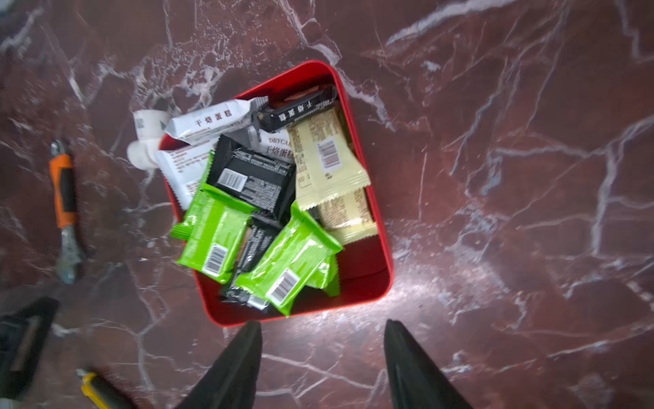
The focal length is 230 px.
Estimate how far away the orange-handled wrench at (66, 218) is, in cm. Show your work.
Physical size: about 19.7 cm
Edges: (63, 143), (70, 283)
Apparent size = sqrt((70 - 63)^2 + (283 - 143)^2) = 140 px
Depth = focal length * physical size / apparent size = 230 * 19.7 / 140 = 32.4 cm
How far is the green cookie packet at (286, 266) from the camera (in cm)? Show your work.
Physical size: about 7.5 cm
Edges: (263, 298), (319, 224)
Apparent size = sqrt((319 - 263)^2 + (298 - 224)^2) = 93 px
Depth = focal length * physical size / apparent size = 230 * 7.5 / 93 = 18.5 cm
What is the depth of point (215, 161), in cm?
21.7
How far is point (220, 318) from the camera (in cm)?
22.9
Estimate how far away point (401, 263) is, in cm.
23.1
